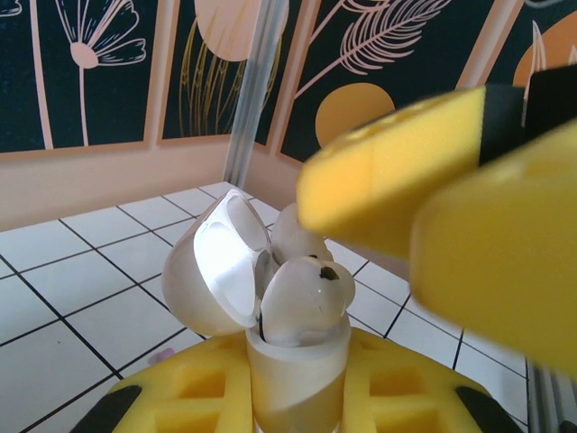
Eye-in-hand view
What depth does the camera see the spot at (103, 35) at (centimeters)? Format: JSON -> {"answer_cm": 51}
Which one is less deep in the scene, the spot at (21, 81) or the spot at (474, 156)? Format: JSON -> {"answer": "spot at (474, 156)"}
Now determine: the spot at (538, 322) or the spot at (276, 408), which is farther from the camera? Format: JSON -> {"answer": "spot at (276, 408)"}
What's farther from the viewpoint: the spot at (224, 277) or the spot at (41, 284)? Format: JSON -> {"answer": "spot at (41, 284)"}
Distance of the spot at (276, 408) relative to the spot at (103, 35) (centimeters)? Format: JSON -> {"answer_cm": 59}
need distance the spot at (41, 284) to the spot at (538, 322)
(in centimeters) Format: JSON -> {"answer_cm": 52}
